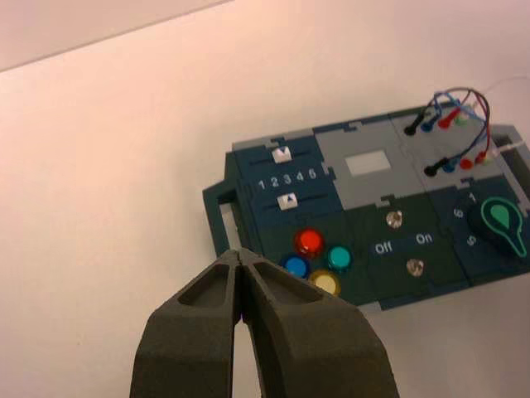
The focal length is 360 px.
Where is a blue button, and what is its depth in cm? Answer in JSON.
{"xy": [296, 264], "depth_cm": 36.1}
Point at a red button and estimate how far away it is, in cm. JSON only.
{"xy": [309, 244], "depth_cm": 36.8}
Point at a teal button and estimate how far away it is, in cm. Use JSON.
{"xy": [338, 256], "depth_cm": 36.4}
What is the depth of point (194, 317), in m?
0.083
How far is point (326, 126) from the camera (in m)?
0.432
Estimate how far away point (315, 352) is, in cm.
7.1
